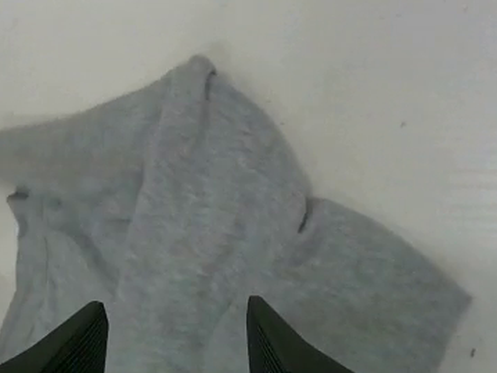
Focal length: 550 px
[INFO] the grey fabric at (161,204) offset from gripper (L/R): Left: 1.4 cm.
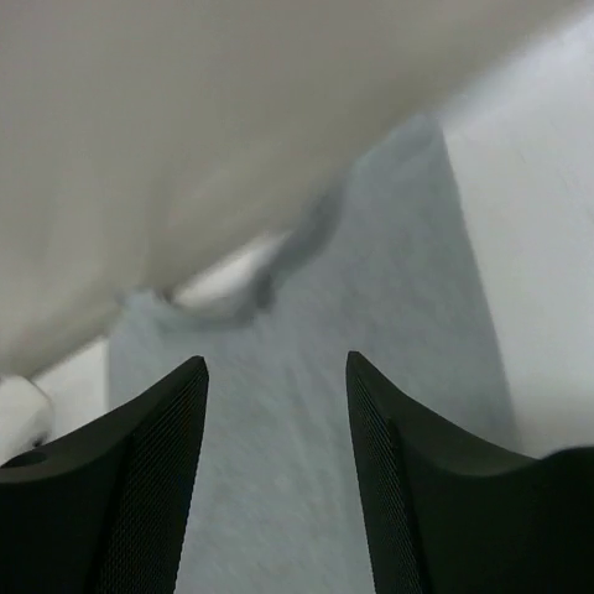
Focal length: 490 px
[INFO] the grey fabric at (390,291) offset from gripper (L/R): Right: 6.7 cm.
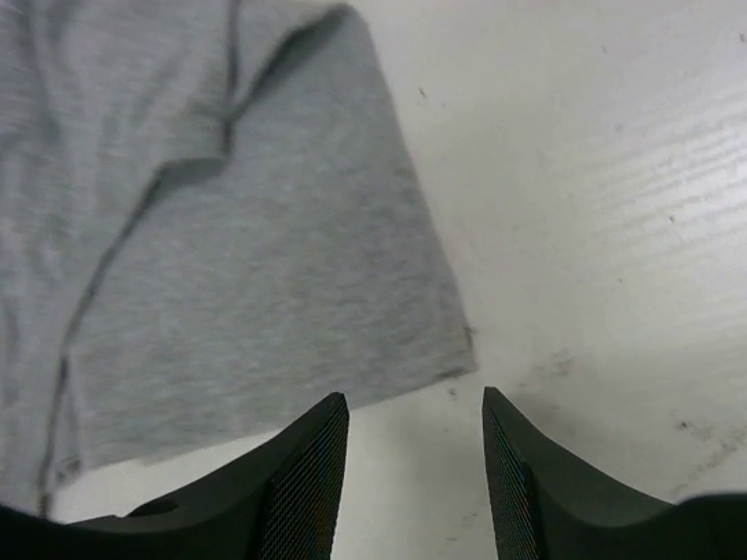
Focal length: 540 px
[INFO] the grey fabric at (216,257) offset from gripper (L/R): Left: 8.1 cm.
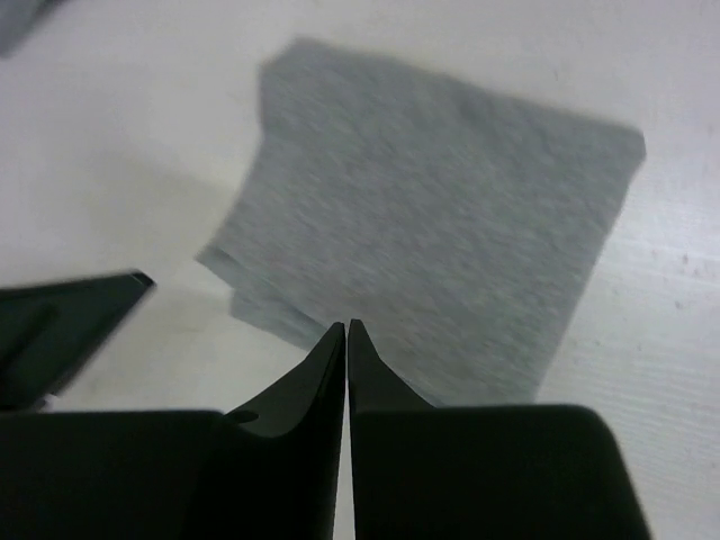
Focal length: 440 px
[INFO] the grey fabric at (429,207) offset from gripper (L/R): Right: 4.5 cm.
